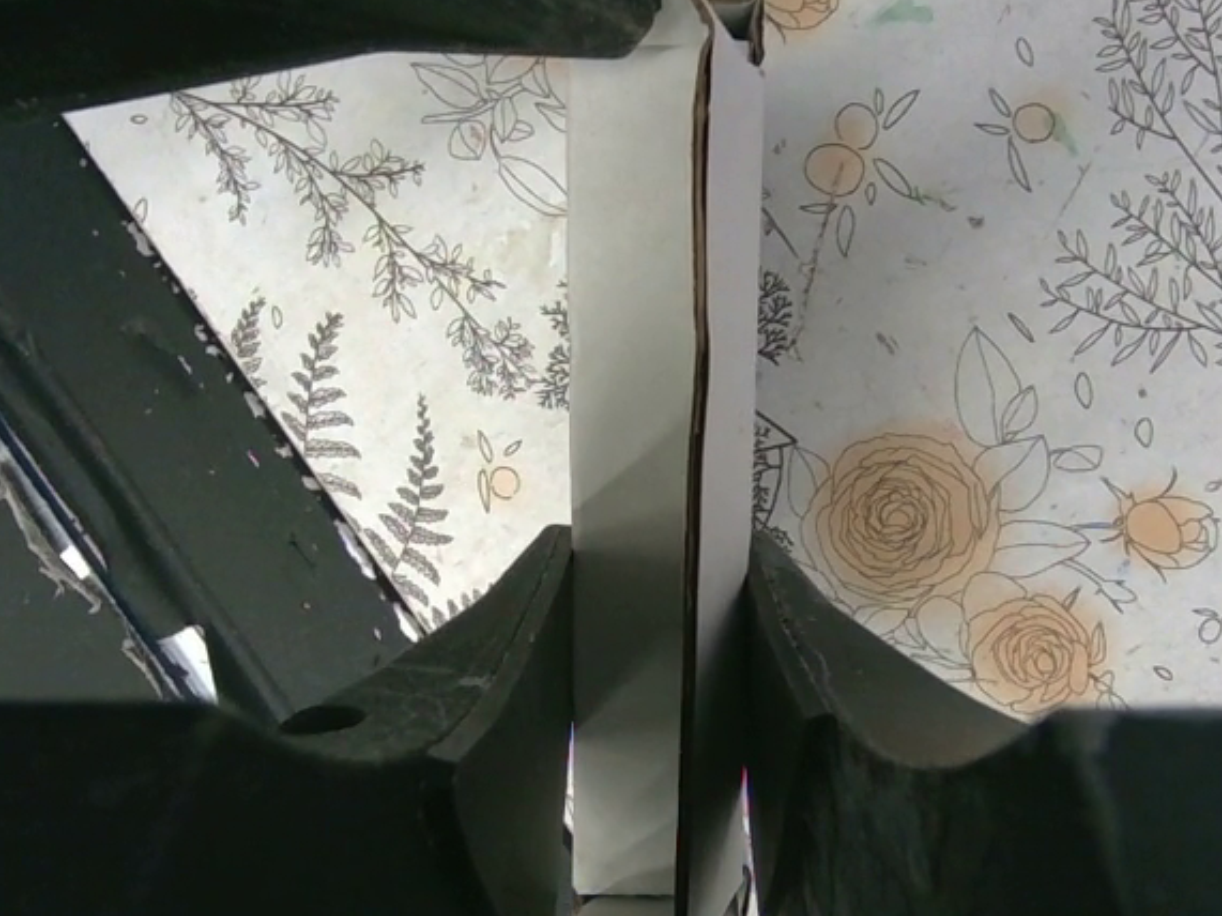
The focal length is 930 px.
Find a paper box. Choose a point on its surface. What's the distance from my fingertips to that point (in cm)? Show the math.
Where the fingertips would meet: at (658, 552), depth: about 14.9 cm
Paper box: at (664, 105), depth: about 11.0 cm
Forward = object depth - fingertip depth = 11.0 - 14.9 = -3.9 cm
Right of the fingertips: about 0.1 cm
Down from the fingertips: about -5.8 cm
Straight-line distance = sqrt(forward^2 + right^2 + down^2) = sqrt((-3.9)^2 + 0.1^2 + (-5.8)^2) = 7.0 cm
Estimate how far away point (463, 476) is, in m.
0.219
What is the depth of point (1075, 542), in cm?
20.1
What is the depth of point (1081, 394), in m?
0.198
